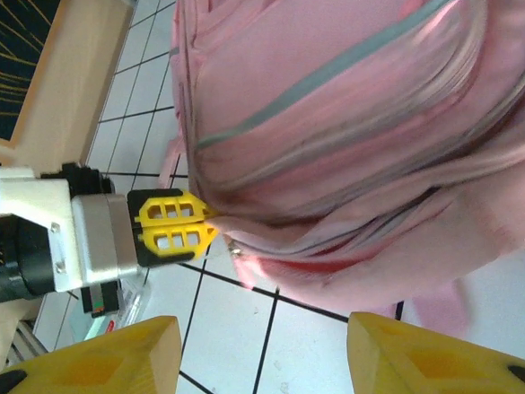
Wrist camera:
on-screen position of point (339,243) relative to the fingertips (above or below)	above
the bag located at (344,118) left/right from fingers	right by 0.053 m
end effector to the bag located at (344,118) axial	0.150 m
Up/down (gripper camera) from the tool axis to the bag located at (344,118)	up
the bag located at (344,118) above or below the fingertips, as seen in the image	above
